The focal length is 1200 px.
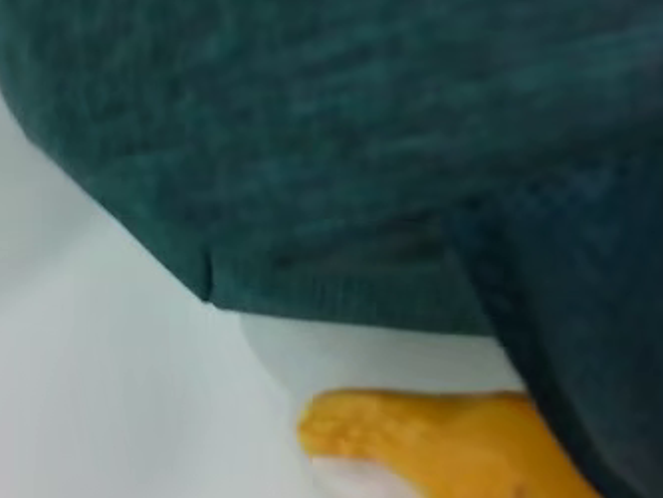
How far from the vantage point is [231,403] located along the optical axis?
26.8 centimetres

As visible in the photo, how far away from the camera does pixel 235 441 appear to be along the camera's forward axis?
0.871 feet

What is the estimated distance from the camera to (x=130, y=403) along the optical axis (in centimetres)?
27.3

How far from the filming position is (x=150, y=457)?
0.27 meters

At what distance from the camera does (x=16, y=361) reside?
28.1 centimetres

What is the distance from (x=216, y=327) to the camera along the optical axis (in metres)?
0.27

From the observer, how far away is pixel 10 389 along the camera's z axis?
0.28 metres

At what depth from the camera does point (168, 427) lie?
0.884 feet

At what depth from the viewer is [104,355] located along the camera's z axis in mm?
277
